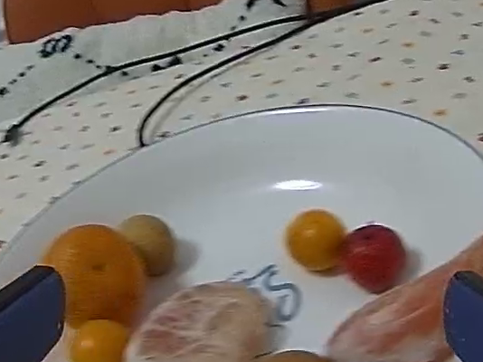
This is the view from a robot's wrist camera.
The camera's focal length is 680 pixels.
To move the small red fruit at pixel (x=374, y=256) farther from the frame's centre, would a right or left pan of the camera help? Left.
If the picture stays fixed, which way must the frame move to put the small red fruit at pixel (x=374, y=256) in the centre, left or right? Right.
